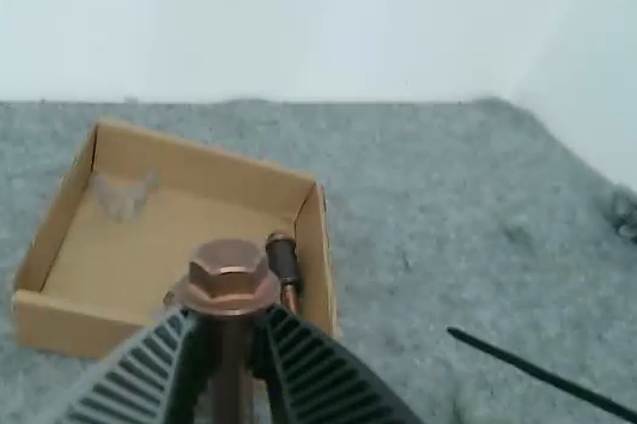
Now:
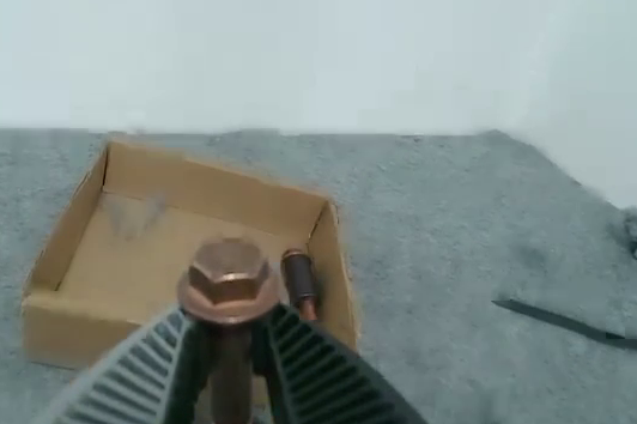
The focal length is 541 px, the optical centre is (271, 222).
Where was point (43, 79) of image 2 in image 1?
[31, 50]
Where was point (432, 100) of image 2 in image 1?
[432, 64]
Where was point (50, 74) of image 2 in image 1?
[38, 45]
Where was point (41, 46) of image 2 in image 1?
[27, 17]
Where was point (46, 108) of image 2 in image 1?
[35, 78]
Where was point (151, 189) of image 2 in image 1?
[141, 167]
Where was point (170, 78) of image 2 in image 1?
[161, 47]
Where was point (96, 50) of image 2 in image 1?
[84, 21]
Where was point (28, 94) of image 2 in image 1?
[16, 65]
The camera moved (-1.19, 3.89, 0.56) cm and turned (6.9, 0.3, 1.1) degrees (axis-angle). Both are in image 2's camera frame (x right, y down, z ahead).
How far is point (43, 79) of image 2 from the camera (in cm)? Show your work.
Same point in image 1: (31, 50)
Lens distortion: small
Without the rotation = (31, 50) rotated by (-6.9, -0.3, -1.1) degrees = (32, 124)
Shift in y = 124 - 79 = 45 px
Pixels from centre = 124 - 222 = -98 px
Depth = (focal length × move down - pixels from centre × move ahead) / shift = (541 × 3.89 - (-98) × 0.56) / 45 = (2104.49 - (-54.88)) / 45 = 2159.37 / 45 = 48.0 cm
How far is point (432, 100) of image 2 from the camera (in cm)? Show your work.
Same point in image 1: (432, 64)
Lens distortion: small
Without the rotation = (432, 64) rotated by (-6.9, -0.3, -1.1) degrees = (422, 130)
Shift in y = 130 - 100 = 30 px
Pixels from centre = 130 - 222 = -92 px
Depth = (focal length × move down - pixels from centre × move ahead) / shift = (541 × 3.89 - (-92) × 0.56) / 30 = (2104.49 - (-51.52)) / 30 = 2156.01 / 30 = 71.9 cm
